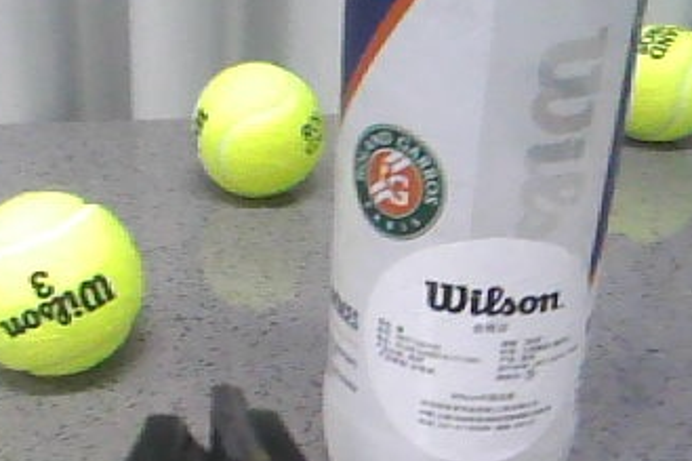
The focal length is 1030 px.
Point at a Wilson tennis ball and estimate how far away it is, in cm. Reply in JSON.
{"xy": [678, 66], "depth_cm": 57.1}
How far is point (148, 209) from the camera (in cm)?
52.5
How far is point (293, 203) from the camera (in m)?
0.531
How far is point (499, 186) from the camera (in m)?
0.249
